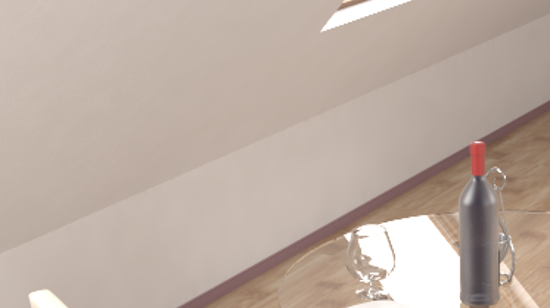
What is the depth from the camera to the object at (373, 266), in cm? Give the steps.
Edge pixels: (370, 224), (370, 300)
True size across the view ≈ 20.5 cm
Size in pixels = 300 - 224 = 76 px
Focal length ≈ 1310 px
Depth = focal length × true size / size in pixels = 1310 × 20.5 / 76 = 353.4 cm
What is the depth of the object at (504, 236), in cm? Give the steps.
Edge pixels: (494, 166), (509, 282)
True size across the view ≈ 31.7 cm
Size in pixels = √((509 - 494)² + (282 - 166)²) = 117 px
Depth = focal length × true size / size in pixels = 1310 × 31.7 / 117 = 354.9 cm
